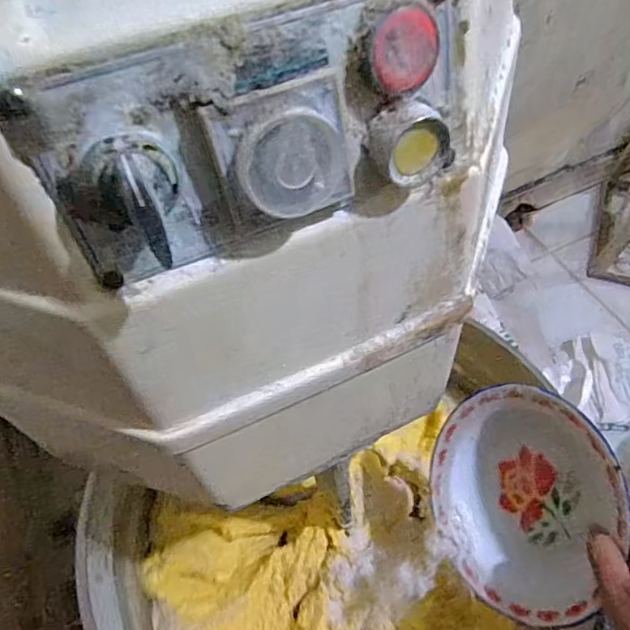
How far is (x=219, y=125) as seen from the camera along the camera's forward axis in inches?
6.77

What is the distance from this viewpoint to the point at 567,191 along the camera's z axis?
1859mm

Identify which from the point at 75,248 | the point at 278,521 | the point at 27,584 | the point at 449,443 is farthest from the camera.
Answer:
the point at 27,584

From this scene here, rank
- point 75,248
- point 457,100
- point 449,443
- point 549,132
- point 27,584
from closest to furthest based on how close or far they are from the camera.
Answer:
point 75,248 → point 457,100 → point 449,443 → point 27,584 → point 549,132

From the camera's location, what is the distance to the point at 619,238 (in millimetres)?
1668

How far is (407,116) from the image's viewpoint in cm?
19.2

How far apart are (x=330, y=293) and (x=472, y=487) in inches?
12.89

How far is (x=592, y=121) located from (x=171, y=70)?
195.9 centimetres

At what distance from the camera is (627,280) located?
5.413 ft

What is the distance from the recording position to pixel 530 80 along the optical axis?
1564 mm

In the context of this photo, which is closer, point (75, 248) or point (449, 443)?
point (75, 248)

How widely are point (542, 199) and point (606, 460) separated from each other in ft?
5.488

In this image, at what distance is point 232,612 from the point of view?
57.5 cm

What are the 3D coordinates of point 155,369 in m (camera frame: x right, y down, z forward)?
(-0.068, 0.024, 0.231)

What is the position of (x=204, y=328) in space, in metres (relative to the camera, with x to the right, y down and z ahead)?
(-0.046, 0.006, 0.227)

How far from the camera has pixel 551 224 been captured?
5.989ft

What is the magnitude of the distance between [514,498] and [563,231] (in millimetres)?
1571

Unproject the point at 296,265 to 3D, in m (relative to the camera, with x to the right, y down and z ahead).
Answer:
(-0.007, -0.020, 0.224)

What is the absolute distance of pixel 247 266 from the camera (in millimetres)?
213

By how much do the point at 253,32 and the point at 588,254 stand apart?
185.8 centimetres

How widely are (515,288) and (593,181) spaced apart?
0.725 metres

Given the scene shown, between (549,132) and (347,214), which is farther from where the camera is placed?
(549,132)

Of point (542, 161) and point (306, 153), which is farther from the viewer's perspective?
point (542, 161)
